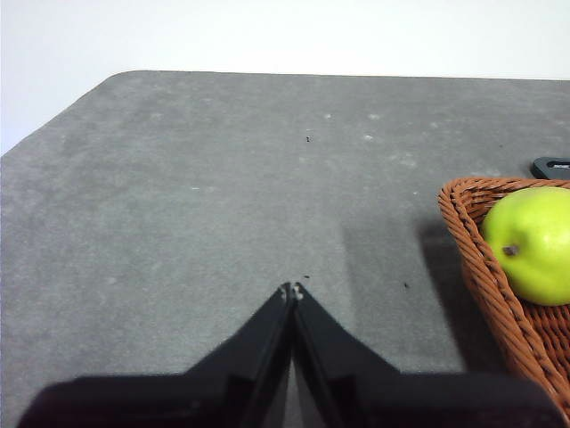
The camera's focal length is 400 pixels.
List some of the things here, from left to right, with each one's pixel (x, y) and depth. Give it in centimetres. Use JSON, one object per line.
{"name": "green apple", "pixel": [527, 231], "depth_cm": 23.2}
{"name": "brown wicker basket", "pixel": [533, 340], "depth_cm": 18.0}
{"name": "black plastic object", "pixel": [548, 168], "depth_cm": 43.6}

